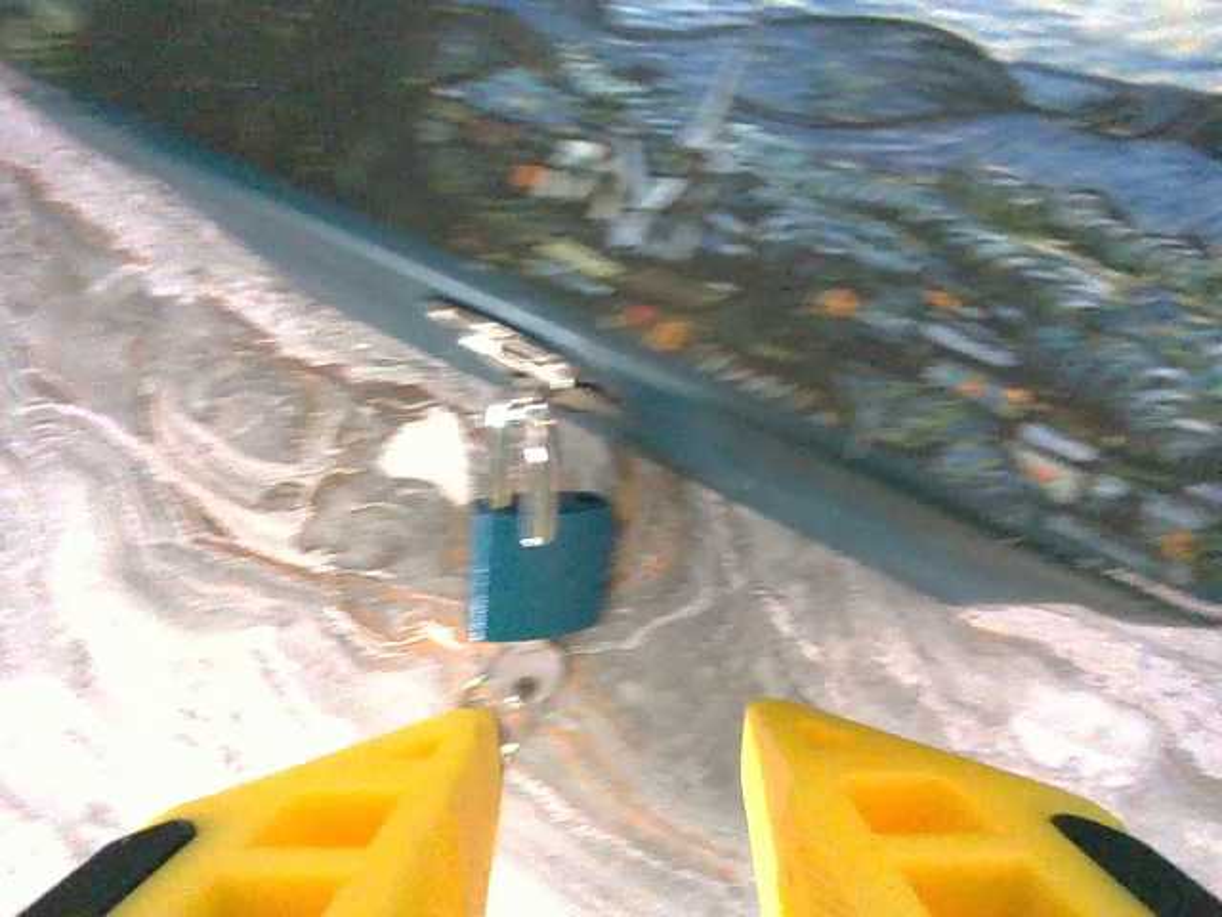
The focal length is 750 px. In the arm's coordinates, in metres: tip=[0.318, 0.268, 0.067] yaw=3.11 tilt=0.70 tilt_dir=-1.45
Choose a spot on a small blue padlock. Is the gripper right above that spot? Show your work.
Small blue padlock: at (541, 535)
Spot straight below the gripper: (655, 709)
Error right in the picture ≈ -0.013 m
Error up in the picture ≈ 0.029 m
Picture right, in the arm's axes = (cos(yaw), sin(yaw)) = (cos(3.11), sin(3.11)) = (-1.000, 0.032)
Picture up, in the arm's axes = (-sin(yaw), cos(yaw)) = (-0.032, -1.000)
Move = error right · picture right + error up · picture up = -0.013 · (-1.000, 0.032) + 0.029 · (-0.032, -1.000) = (0.012, -0.029) m
New position = tip + move = (0.318, 0.268) + (0.012, -0.029) = (0.330, 0.239) m
Distance to move = √(0.012² + (-0.029)²) = 0.031 m
Lined up (within 0.02 m)? 0.031 ≥ 0.02, so no
